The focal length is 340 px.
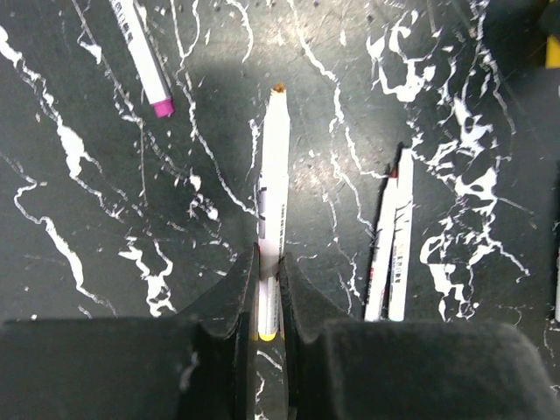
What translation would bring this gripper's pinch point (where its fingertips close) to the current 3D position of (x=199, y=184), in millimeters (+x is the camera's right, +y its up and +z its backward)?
(-41, 35, -52)

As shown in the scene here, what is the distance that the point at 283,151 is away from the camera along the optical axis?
0.11 m

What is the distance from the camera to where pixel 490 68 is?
0.19 metres

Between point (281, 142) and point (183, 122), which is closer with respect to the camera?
point (281, 142)

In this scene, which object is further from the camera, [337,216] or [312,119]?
[337,216]

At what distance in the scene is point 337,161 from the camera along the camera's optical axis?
8.04 inches

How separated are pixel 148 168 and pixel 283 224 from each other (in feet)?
0.34

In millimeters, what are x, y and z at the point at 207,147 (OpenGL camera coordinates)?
(-37, 36, -194)

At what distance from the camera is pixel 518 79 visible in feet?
0.65

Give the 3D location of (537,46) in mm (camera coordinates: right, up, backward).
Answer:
(148, 93, -191)

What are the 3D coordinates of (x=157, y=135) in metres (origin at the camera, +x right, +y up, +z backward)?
(-0.064, 0.042, -0.189)

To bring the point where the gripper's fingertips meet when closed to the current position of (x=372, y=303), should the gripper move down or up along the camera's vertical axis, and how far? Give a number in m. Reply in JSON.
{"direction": "down", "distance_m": 0.043}

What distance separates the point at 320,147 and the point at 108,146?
4.68 inches

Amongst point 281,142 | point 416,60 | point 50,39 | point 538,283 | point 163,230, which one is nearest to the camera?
point 281,142

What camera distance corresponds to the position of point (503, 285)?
0.25m

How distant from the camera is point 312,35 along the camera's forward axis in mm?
178

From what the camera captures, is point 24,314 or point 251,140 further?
point 24,314

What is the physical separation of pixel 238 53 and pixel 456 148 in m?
0.14

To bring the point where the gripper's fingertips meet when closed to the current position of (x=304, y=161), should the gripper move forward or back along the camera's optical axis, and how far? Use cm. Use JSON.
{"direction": "forward", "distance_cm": 5.3}

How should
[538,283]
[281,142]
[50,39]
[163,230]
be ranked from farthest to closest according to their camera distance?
[538,283] → [163,230] → [50,39] → [281,142]

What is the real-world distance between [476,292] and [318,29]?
0.697ft

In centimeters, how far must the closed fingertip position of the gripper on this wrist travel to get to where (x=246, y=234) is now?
6.8

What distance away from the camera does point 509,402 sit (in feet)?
0.10

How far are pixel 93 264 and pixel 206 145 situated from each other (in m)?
0.10

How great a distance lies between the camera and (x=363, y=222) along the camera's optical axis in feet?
0.72

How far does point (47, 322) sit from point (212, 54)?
170 millimetres

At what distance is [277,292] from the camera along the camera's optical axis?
14.7 centimetres
